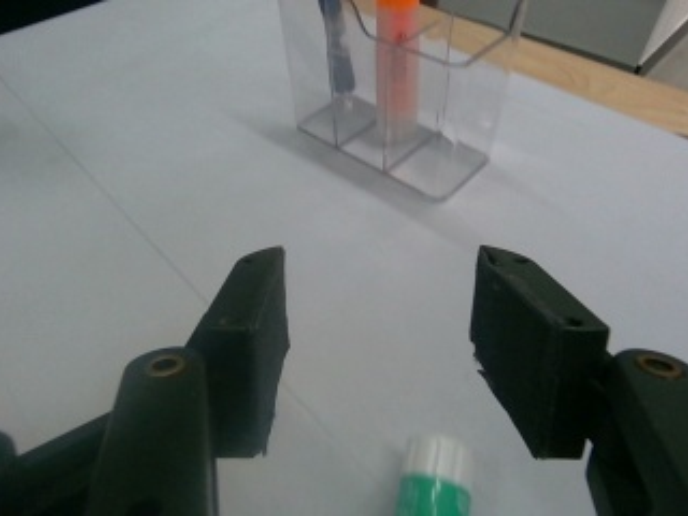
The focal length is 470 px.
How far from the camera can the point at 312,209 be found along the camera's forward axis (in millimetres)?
276

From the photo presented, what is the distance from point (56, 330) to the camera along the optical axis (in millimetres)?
228

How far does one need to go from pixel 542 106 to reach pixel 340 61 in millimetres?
163

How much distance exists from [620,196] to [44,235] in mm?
339

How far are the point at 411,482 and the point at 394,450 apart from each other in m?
0.029

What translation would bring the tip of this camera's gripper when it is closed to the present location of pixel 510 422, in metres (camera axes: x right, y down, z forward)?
(0.060, 0.058, 0.077)

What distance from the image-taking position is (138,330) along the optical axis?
8.86 inches

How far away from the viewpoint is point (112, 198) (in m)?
0.290

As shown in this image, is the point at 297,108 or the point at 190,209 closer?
the point at 190,209

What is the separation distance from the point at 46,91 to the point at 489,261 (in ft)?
1.398

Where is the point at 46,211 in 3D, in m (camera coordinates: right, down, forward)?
(-0.185, -0.029, 0.286)

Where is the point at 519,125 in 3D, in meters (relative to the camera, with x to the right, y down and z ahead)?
(0.120, -0.091, 0.321)

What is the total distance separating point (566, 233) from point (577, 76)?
218mm

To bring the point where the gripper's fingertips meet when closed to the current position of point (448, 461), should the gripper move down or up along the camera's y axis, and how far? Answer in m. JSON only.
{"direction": "down", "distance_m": 0.060}

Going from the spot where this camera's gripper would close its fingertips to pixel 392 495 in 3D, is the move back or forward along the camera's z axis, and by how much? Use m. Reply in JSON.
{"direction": "forward", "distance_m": 0.061}

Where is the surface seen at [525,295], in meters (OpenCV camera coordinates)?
(0.032, 0.007, 0.081)

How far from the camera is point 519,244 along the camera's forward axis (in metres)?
0.251

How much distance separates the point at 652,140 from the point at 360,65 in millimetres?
201

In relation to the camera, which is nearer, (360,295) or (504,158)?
(360,295)

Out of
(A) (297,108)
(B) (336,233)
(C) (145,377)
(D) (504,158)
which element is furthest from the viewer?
(A) (297,108)

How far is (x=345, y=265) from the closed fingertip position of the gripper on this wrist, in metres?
0.134

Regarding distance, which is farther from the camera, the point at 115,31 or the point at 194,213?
the point at 115,31

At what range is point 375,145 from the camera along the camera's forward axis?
0.282m

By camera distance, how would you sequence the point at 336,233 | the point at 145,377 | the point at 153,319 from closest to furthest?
the point at 145,377 → the point at 153,319 → the point at 336,233

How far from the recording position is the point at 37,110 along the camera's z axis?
365 millimetres

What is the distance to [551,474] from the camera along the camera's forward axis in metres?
0.176

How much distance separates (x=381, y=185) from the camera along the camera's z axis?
287mm
